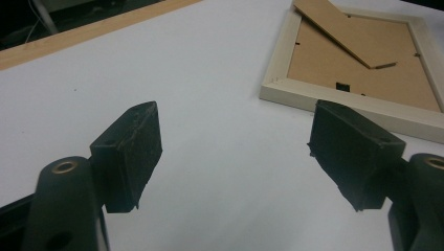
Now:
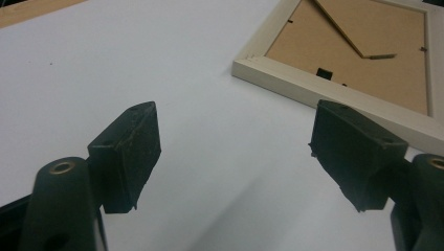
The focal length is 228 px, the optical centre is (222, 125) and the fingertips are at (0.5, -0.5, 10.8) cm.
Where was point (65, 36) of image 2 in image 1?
[88, 64]
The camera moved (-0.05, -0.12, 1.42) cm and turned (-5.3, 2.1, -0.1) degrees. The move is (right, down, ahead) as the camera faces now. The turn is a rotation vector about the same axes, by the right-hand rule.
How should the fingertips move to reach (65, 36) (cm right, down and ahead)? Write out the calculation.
Same point in image 1: (88, 64)
Lens distortion: small
Without the rotation = (88, 64) rotated by (5.3, -2.1, 0.1) degrees = (72, 39)
Disparity in x = 72 - 65 = 7 px, too small to triangulate
Depth by eye: about 25.7 cm
Right of the camera: about -17.9 cm
Down from the camera: about -10.2 cm
From the fingertips = (right, down, depth) - fingertips = (-17.9, -10.2, 25.7) - (0.5, -0.5, 10.8) = (-18.4, -9.7, 14.9) cm
Would the fingertips close on that exact spot? no
